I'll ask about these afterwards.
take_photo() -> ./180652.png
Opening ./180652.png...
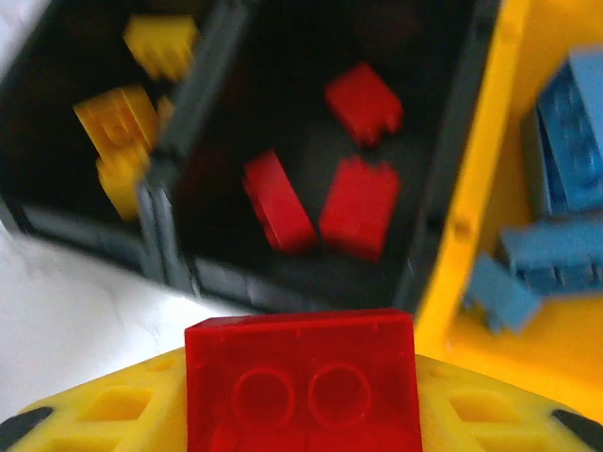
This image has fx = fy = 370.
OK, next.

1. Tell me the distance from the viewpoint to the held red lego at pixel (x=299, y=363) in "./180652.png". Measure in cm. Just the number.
6.6
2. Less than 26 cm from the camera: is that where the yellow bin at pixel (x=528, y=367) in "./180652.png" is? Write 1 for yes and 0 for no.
1
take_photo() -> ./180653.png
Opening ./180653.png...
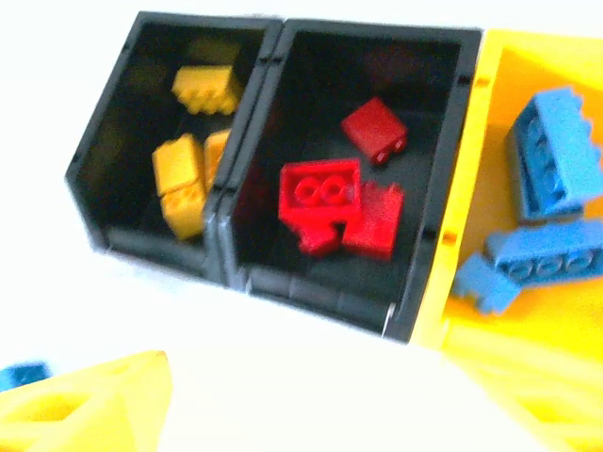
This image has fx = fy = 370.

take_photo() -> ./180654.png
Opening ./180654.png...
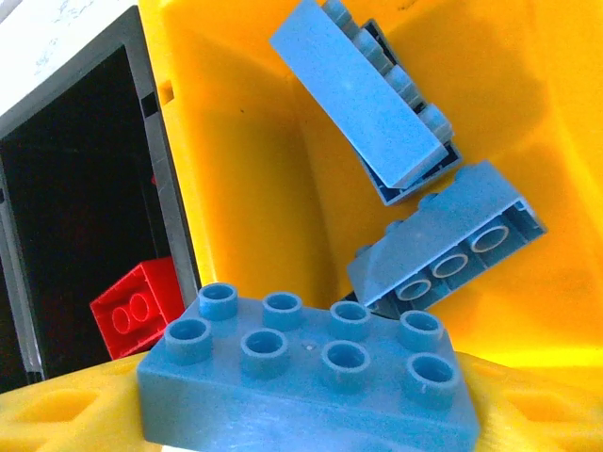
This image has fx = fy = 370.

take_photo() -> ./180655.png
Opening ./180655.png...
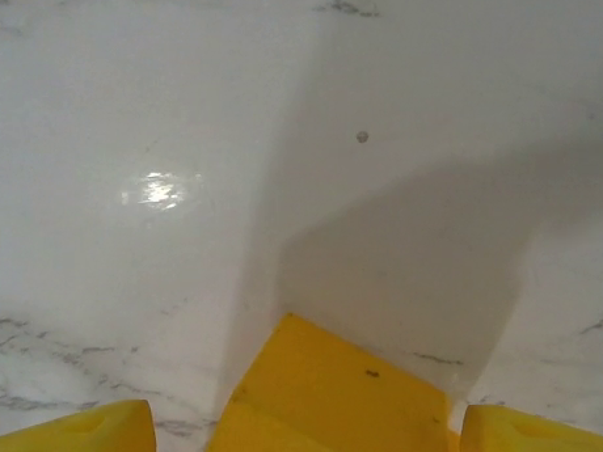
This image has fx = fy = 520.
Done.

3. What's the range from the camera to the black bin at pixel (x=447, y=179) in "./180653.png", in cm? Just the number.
18.9
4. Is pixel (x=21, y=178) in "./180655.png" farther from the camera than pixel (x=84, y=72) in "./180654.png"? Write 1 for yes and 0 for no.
0
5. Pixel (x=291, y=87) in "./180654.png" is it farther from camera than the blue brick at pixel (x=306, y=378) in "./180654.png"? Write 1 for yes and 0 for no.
1
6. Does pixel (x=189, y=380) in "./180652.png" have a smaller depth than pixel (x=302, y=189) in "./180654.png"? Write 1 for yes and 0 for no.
1
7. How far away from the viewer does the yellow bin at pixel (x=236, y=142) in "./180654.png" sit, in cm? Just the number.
13.3
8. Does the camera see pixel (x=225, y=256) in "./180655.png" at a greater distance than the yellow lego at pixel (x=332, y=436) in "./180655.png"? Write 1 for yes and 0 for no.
1
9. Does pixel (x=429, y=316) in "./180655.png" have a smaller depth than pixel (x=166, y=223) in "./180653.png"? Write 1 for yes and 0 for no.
1
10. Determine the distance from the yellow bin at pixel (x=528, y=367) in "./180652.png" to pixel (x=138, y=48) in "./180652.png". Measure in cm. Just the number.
28.9
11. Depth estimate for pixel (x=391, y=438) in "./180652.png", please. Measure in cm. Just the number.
6.5
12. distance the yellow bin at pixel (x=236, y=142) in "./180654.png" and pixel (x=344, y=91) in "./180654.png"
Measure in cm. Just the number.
4.3
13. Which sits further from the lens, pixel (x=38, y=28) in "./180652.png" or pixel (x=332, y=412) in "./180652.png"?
pixel (x=38, y=28) in "./180652.png"
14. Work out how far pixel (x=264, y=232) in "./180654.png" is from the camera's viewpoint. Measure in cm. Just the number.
13.5
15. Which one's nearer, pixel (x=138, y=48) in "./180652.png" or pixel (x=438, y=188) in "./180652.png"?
pixel (x=438, y=188) in "./180652.png"
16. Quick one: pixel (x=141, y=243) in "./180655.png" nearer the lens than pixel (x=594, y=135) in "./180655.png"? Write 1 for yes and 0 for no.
0
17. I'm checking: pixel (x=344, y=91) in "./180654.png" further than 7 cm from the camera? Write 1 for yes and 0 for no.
1
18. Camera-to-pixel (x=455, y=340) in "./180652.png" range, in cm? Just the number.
15.1
